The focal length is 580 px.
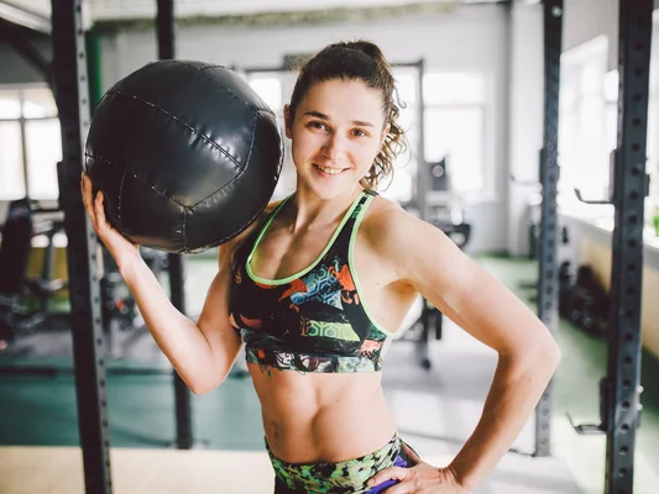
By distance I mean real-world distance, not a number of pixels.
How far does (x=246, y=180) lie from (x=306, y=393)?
404 mm

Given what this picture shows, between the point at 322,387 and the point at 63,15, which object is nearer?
the point at 322,387

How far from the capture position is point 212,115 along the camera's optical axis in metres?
1.03

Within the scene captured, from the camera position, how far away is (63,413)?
11.6ft

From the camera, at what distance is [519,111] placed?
8.46 metres

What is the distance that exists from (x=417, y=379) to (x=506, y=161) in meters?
5.77

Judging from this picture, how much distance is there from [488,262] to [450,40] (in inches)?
132

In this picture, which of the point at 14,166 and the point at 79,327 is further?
the point at 14,166

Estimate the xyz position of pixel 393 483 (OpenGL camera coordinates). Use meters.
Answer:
(0.12, -0.43, -1.08)

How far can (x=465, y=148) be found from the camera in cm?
926

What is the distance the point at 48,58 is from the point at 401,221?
1082cm

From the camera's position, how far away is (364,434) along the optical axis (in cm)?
110

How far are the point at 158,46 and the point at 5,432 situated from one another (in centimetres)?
235

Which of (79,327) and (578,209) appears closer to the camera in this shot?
(79,327)

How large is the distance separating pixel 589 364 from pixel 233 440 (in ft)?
8.55

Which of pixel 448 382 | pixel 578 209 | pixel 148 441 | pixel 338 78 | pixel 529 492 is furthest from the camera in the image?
pixel 578 209

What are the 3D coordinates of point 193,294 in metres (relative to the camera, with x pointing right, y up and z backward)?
(-1.55, -0.54, -6.63)

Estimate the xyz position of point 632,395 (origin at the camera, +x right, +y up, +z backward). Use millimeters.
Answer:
(776, -382, -1514)

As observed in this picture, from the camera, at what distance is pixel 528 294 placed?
6.31 meters

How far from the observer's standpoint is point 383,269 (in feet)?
3.32

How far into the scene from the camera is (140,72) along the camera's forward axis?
1065 mm

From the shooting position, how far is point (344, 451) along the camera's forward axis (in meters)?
1.09

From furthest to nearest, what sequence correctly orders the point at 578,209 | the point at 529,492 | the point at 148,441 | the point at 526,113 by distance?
the point at 526,113 → the point at 578,209 → the point at 148,441 → the point at 529,492
